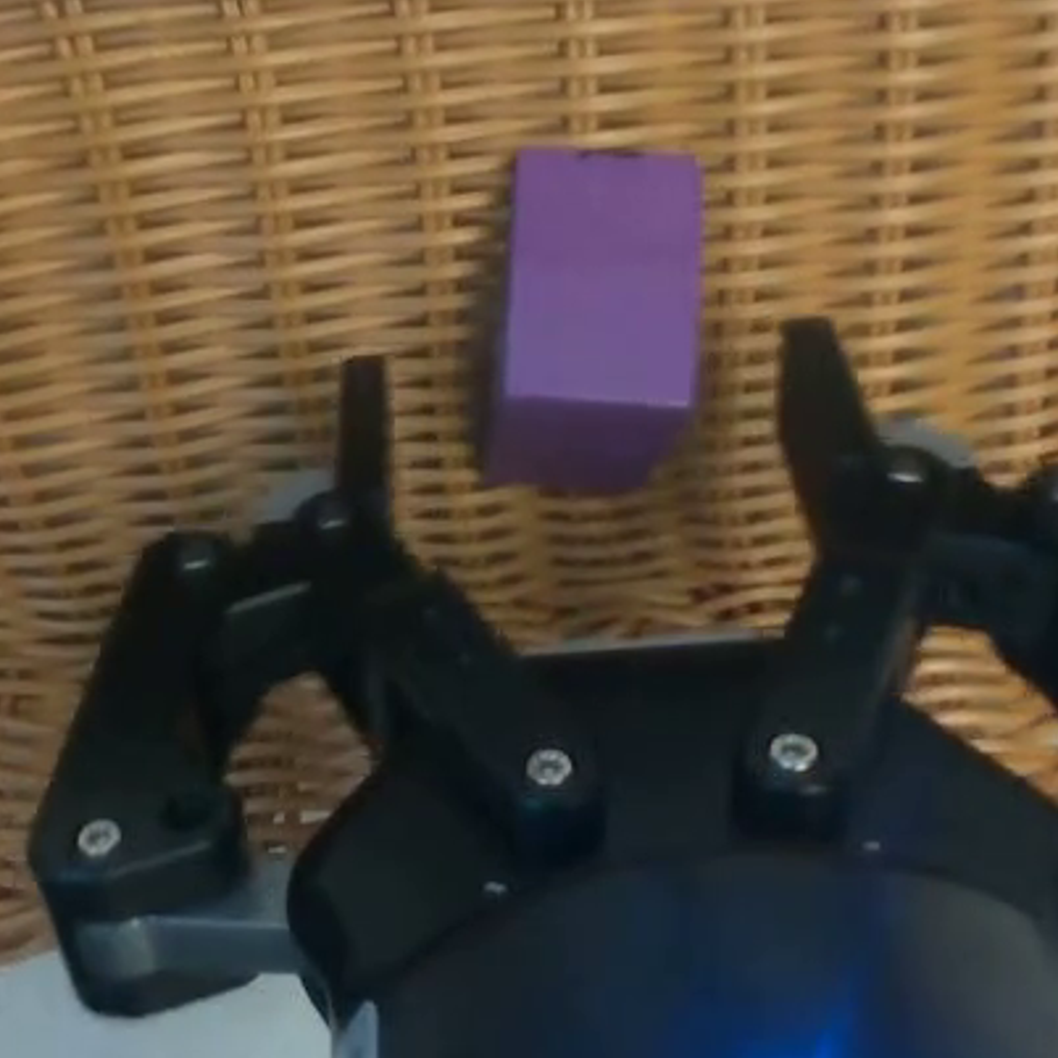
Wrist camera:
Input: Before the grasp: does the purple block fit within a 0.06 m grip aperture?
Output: yes
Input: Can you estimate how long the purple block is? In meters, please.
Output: Measured along its longest side, the purple block is about 0.061 m.
